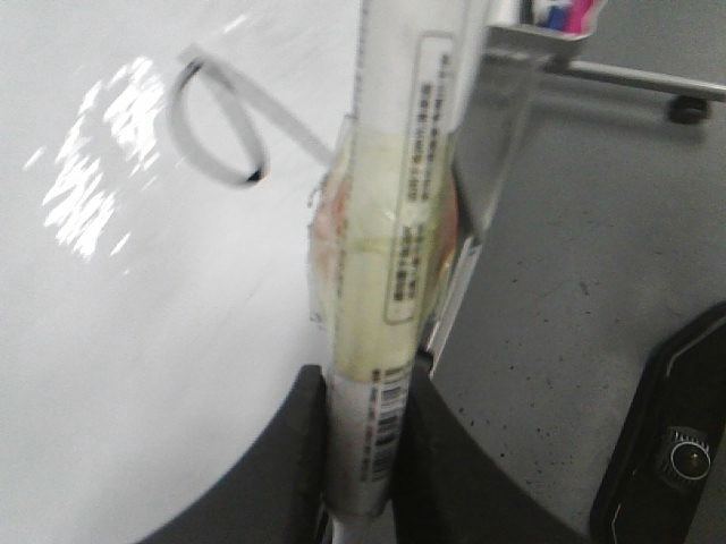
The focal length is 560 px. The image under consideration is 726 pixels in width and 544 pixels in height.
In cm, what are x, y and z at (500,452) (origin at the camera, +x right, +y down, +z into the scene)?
(24.0, 35.7, 98.7)

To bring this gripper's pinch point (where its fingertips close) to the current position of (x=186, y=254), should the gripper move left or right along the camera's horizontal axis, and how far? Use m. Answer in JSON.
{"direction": "left", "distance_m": 0.067}

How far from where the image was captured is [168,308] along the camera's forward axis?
21.1 centimetres

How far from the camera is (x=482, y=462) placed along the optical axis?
80mm

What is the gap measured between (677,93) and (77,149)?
1077 millimetres

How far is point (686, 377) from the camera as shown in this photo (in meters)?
0.834

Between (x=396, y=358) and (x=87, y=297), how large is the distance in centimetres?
14.6

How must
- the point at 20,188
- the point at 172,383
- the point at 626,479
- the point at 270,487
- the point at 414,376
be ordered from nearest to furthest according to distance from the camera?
1. the point at 270,487
2. the point at 414,376
3. the point at 20,188
4. the point at 172,383
5. the point at 626,479

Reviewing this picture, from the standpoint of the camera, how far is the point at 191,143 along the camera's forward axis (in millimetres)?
211

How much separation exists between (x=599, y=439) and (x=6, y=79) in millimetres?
999

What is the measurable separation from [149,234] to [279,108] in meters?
0.072

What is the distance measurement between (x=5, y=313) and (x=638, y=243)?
1.040m

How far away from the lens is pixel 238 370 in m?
0.228

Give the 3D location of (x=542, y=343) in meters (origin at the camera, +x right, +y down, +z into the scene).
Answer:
(0.324, 0.171, 1.017)

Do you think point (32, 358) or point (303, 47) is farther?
point (303, 47)

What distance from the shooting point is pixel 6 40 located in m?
0.178

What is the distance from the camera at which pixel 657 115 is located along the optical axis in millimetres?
1074

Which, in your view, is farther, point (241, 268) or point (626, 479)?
point (626, 479)

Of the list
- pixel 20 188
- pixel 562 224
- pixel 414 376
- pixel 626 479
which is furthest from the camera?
pixel 562 224

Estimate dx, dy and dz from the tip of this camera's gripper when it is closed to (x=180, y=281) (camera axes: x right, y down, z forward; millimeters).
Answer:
(-69, -21, 97)

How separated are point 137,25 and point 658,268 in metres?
1.011

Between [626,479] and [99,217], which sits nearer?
[99,217]

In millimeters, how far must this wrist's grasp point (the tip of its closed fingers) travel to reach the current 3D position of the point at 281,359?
127

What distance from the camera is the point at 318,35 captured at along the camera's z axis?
0.237 metres

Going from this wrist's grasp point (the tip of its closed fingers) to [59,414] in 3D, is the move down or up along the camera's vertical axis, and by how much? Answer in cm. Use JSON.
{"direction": "down", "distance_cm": 2.4}

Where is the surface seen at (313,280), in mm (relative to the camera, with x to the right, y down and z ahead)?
(-9, 6, 100)

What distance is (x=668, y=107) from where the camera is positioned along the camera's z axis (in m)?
1.071
